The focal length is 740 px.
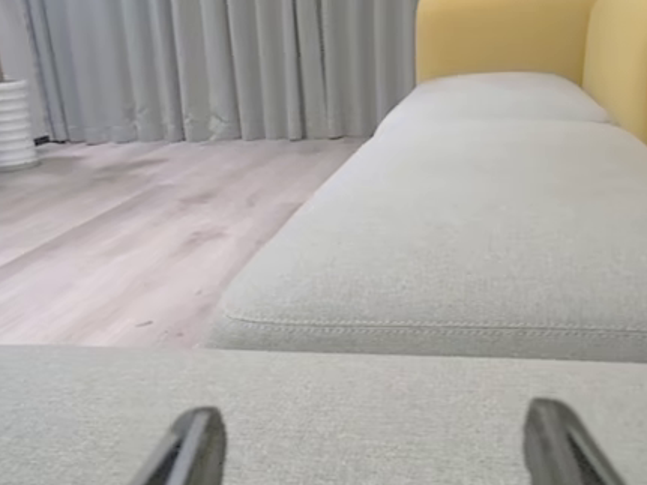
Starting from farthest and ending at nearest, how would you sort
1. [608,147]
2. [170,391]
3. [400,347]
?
[608,147]
[400,347]
[170,391]

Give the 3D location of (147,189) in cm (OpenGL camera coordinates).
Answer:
(-65.5, 18.7, -289.0)

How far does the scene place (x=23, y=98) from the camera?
342.8 centimetres

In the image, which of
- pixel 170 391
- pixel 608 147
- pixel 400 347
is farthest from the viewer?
pixel 608 147

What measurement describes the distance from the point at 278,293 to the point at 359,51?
326.5 centimetres

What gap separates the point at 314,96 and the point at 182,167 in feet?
2.87

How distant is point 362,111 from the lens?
3.86 meters

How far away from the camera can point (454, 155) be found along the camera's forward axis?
1.15 m

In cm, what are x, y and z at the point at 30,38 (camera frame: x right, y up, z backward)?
(-149.9, 102.9, -410.8)

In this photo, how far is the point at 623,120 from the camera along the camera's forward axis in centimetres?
172.4

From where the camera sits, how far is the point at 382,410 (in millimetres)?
378

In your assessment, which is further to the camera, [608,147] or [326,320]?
[608,147]

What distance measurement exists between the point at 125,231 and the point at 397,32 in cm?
195.0

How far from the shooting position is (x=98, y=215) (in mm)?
2546

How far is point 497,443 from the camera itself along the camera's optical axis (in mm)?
338

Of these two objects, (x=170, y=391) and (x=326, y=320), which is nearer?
(x=170, y=391)

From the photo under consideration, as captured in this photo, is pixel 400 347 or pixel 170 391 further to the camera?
pixel 400 347

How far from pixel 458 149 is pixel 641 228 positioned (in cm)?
47.6

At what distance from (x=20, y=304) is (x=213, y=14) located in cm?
247.7

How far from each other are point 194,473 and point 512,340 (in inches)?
21.20

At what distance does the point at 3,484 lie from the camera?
0.34 meters

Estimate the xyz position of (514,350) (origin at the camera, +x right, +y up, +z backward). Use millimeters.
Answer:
(159, -89, -605)

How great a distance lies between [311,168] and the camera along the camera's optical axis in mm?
3144
